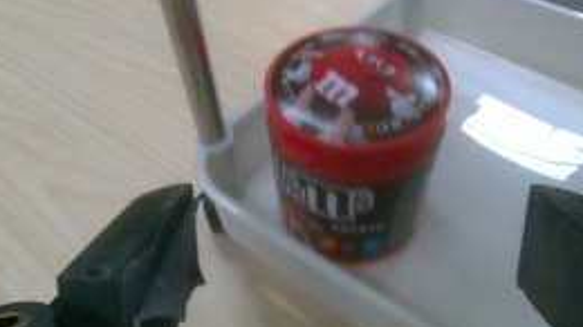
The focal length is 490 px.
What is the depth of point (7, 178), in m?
0.290
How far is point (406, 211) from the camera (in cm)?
20.5
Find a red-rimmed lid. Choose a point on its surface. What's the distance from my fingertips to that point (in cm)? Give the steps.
Where the fingertips would meet: at (351, 207), depth ≈ 11.2 cm
Red-rimmed lid: at (357, 81), depth ≈ 18.0 cm
Ahead = object depth − fingertip depth = 18.0 − 11.2 = 6.8 cm
Right of the fingertips ≈ 0.8 cm
Down from the fingertips ≈ -4.2 cm
Distance = √(ahead² + right² + down²) = √(6.8² + 0.8² + (-4.2)²) = 8.0 cm
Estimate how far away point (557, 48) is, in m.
0.289
